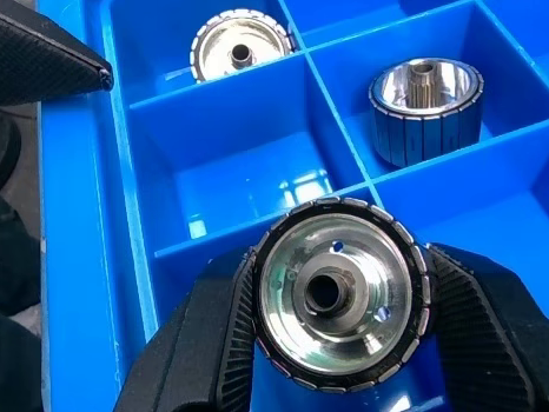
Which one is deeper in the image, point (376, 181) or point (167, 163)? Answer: Point (167, 163).
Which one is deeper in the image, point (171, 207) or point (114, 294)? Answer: Point (171, 207).
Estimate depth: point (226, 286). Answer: 0.082 metres.
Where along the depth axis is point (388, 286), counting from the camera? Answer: 0.092 metres.
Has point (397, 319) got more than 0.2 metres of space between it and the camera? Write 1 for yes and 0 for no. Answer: 0
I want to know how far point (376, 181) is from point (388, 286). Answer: 0.032 metres.
